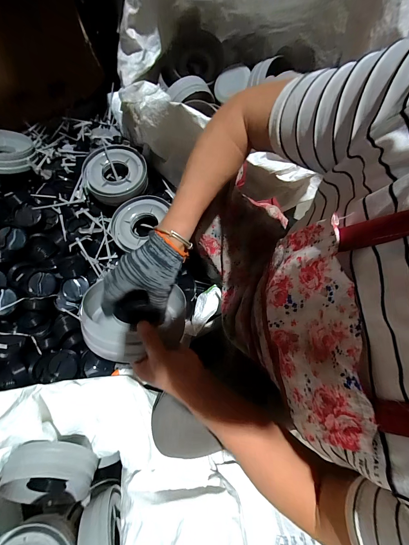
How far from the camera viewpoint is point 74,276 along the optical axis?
58.0cm

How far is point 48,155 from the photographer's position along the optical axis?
28.64 inches

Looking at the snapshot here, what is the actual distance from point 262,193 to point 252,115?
36.2cm

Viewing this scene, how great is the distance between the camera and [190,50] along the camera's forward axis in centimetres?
68.5

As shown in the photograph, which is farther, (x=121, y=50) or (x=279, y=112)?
(x=121, y=50)

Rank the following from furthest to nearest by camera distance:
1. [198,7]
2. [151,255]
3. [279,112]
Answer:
[198,7]
[151,255]
[279,112]

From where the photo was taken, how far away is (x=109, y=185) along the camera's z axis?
594mm

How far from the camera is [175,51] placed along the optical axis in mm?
677

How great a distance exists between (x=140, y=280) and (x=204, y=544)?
41.5 cm

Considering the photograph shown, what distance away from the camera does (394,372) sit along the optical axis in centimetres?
18.7

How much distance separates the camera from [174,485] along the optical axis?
0.45 metres

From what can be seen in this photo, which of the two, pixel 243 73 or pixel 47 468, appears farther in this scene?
pixel 243 73

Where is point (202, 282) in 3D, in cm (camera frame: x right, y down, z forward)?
(-0.7, 2.5, 66.4)

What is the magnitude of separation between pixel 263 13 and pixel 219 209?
2.187 feet

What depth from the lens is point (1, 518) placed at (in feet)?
1.53

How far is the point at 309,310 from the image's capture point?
0.905 feet

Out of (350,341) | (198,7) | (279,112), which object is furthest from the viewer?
(198,7)

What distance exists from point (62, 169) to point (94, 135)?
0.15 m

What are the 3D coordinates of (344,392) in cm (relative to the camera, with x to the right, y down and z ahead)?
(11.8, 10.2, 20.9)

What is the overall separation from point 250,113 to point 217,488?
58.1cm

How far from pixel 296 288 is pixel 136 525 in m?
0.49

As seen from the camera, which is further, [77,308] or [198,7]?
[198,7]

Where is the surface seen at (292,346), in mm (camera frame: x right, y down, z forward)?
(102, 86, 283)
